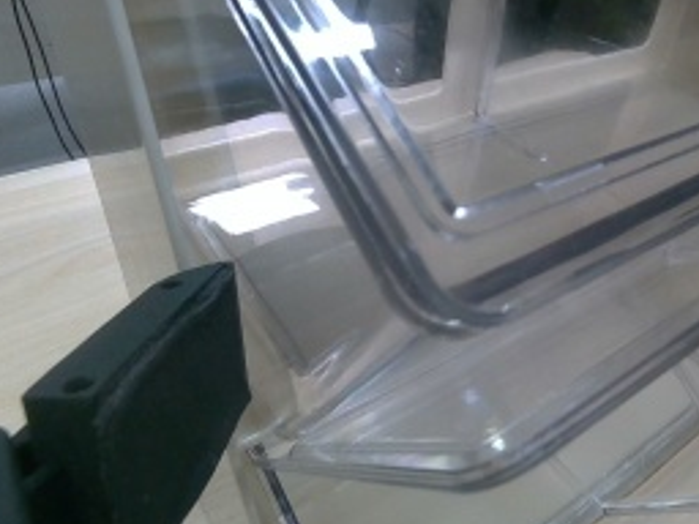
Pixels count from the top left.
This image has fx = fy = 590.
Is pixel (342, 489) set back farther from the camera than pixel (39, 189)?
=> No
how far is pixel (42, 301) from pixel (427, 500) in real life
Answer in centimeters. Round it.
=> Best guess: 22 centimeters.
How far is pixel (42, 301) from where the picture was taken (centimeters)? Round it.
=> The camera is 33 centimeters from pixel (42, 301).
